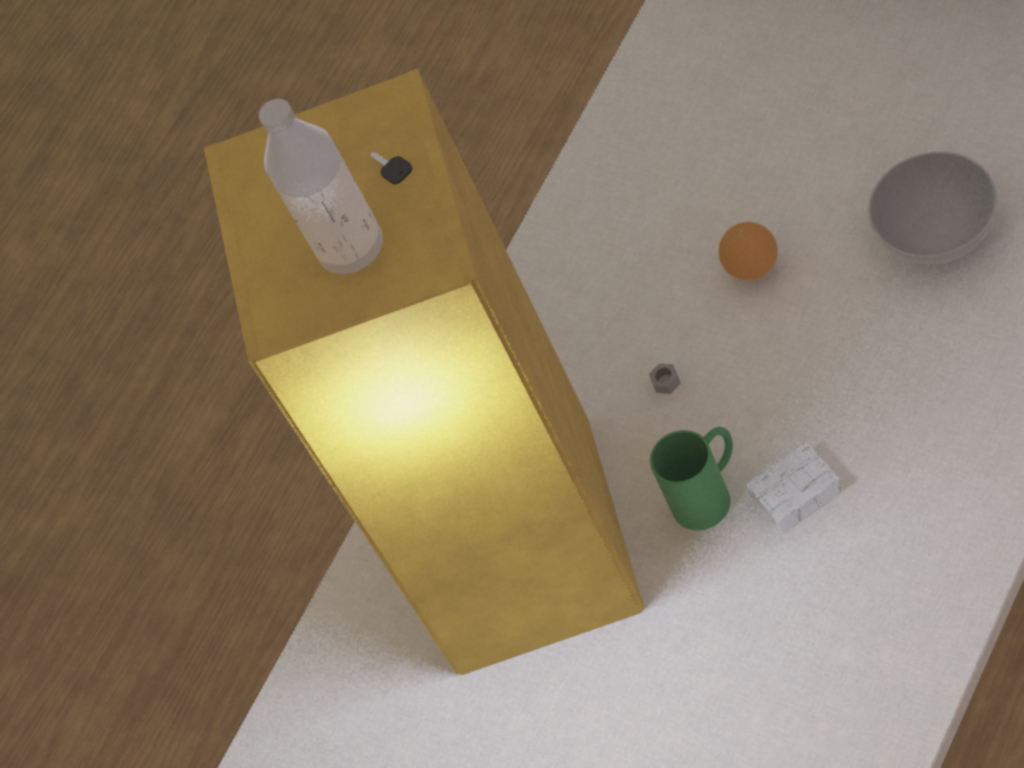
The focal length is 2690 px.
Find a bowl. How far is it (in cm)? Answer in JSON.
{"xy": [933, 207], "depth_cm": 329.9}
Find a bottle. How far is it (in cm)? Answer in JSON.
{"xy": [319, 191], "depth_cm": 250.0}
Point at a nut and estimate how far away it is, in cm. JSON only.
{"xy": [668, 384], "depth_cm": 325.4}
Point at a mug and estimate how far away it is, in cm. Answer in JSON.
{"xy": [693, 477], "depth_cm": 306.4}
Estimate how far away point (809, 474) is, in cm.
312.1
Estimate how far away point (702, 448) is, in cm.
311.6
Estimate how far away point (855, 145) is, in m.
3.386
